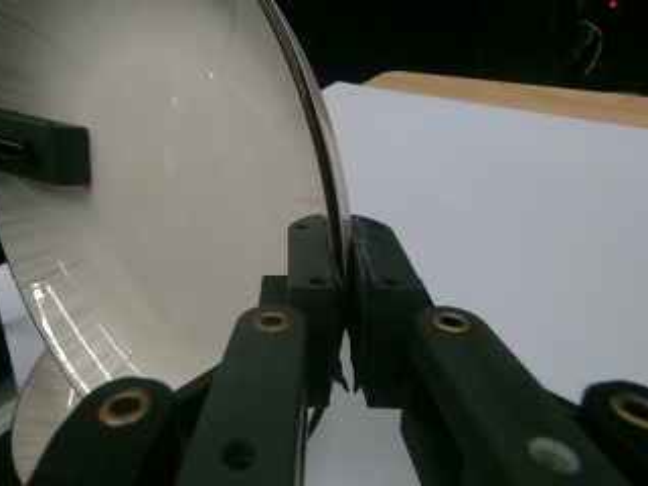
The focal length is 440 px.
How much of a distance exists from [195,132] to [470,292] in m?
0.201

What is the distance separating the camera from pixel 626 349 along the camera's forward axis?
0.226m

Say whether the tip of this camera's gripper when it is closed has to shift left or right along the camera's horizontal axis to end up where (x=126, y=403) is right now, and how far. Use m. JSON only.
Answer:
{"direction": "left", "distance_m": 0.029}

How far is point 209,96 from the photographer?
0.437ft

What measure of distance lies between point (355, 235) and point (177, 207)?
85 millimetres

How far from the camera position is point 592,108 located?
1.431 feet

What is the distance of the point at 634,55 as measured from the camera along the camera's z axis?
4.973 feet

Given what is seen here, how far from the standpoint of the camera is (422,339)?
69mm

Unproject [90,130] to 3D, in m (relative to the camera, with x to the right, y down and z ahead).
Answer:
(-0.095, -0.046, 0.173)

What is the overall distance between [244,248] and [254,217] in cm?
1.2

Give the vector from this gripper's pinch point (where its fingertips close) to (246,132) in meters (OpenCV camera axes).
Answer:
(-0.026, -0.041, 0.016)

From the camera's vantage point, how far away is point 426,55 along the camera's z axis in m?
1.384

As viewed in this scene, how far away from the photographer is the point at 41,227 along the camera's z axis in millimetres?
176

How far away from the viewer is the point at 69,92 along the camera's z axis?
6.64 inches

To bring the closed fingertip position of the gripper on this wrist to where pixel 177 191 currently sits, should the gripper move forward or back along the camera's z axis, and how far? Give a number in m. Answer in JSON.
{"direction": "forward", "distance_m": 0.044}

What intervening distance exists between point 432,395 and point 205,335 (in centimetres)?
11.5

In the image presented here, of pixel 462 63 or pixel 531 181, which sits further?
pixel 462 63

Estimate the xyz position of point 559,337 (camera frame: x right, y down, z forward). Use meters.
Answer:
(0.125, 0.050, 0.240)

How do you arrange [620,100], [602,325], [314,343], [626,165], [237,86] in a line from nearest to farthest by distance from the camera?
[314,343], [237,86], [602,325], [626,165], [620,100]

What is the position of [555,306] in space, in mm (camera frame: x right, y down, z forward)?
(131, 36, 256)

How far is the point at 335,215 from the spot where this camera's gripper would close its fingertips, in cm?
2.1

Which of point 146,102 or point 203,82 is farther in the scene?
point 146,102

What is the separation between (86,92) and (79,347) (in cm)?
10.3

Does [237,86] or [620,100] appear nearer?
[237,86]

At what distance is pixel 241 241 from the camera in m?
0.143

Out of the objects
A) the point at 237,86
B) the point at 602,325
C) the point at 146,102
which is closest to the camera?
the point at 237,86

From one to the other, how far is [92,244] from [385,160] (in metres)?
0.306
